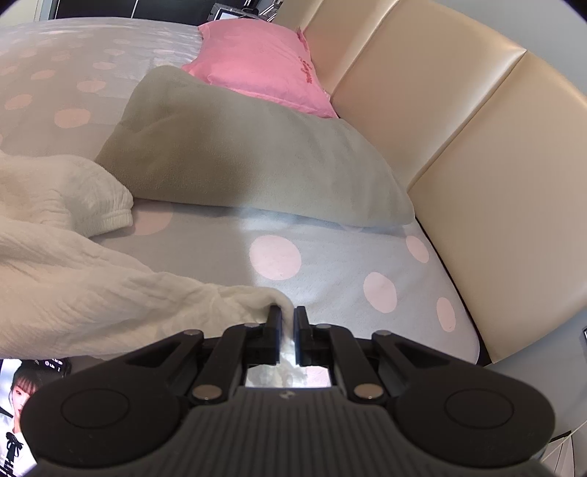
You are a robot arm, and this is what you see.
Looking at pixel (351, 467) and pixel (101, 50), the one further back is pixel (101, 50).
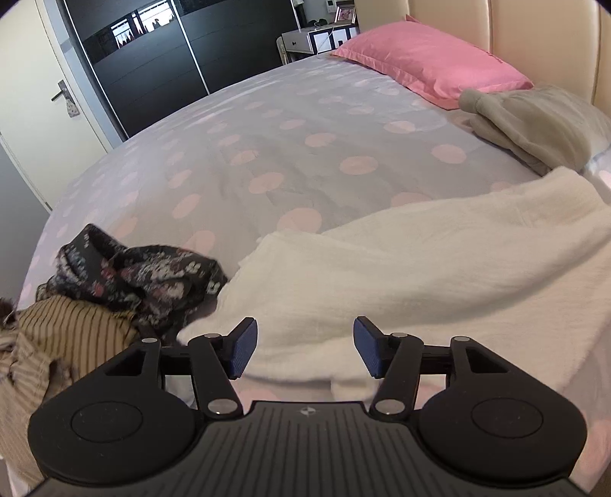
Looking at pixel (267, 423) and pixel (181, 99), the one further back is pixel (181, 99).
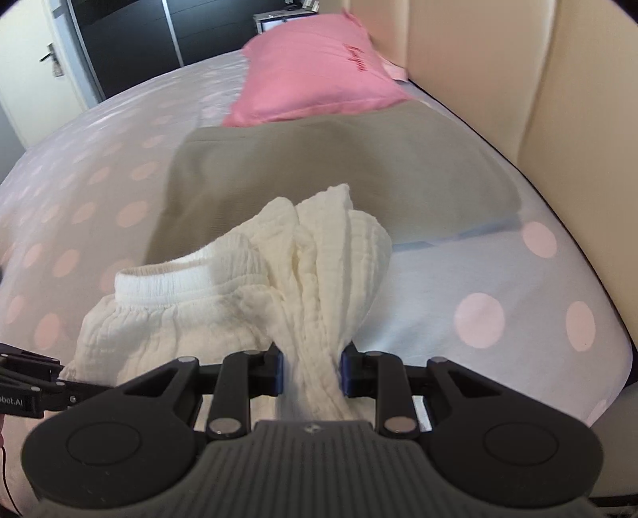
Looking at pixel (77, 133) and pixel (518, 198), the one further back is pixel (77, 133).
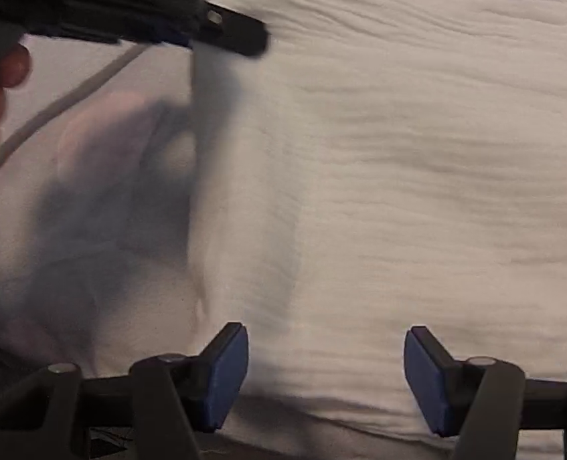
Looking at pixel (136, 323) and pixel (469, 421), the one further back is pixel (136, 323).
